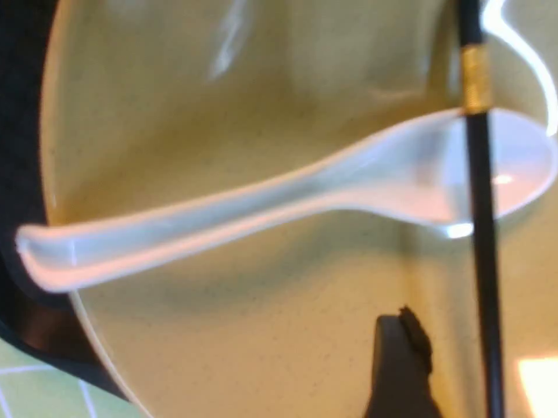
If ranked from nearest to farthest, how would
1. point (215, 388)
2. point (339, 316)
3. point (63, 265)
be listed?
point (63, 265)
point (215, 388)
point (339, 316)

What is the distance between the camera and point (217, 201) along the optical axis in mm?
149

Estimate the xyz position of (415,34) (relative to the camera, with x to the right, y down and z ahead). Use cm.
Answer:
(4.5, -5.8, 17.5)

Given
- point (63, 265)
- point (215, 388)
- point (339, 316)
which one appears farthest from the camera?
point (339, 316)

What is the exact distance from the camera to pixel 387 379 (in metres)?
0.087

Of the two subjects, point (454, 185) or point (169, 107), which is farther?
point (454, 185)

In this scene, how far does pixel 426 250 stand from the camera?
201 mm

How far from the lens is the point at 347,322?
0.187 meters

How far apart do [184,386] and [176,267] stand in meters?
0.034

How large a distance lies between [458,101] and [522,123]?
0.023 meters

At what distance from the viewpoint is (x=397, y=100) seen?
0.601ft

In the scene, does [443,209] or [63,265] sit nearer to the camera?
[63,265]

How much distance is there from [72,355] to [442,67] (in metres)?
0.178

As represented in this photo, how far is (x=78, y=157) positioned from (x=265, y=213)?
5.6 centimetres

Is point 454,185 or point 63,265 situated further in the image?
point 454,185

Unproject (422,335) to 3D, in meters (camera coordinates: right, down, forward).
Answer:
(0.028, 0.024, 0.100)

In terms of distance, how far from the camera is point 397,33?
174 mm

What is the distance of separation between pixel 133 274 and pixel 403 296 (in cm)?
10.3

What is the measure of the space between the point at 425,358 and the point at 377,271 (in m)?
0.103

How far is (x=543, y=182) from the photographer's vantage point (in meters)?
0.189

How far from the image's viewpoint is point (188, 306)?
15.7 centimetres

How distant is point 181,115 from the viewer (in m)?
0.148

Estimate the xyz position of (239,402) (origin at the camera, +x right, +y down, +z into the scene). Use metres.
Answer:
(-0.012, 0.059, 0.160)
